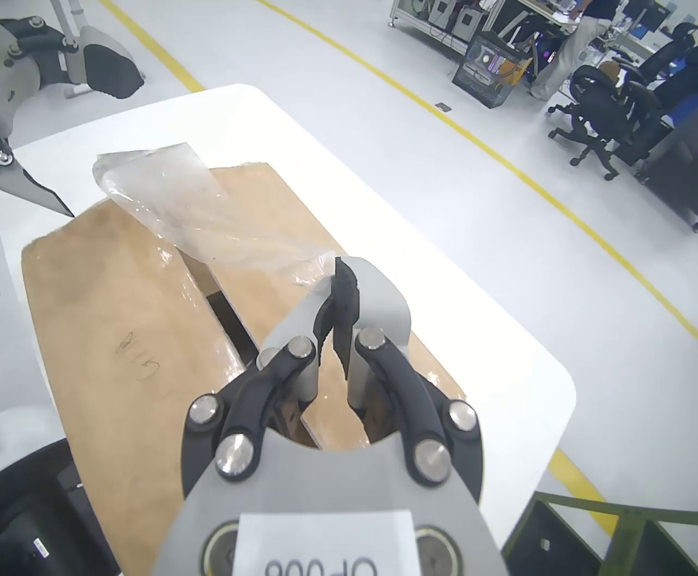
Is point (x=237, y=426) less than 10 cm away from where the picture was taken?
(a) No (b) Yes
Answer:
b
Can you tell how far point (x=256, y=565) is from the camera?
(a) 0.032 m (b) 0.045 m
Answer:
b
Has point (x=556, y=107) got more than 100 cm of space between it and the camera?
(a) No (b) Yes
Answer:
b
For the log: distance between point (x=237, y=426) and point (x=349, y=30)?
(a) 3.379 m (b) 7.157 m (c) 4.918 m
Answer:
a
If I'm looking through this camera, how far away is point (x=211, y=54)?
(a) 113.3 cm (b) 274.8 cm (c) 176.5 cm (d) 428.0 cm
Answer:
c
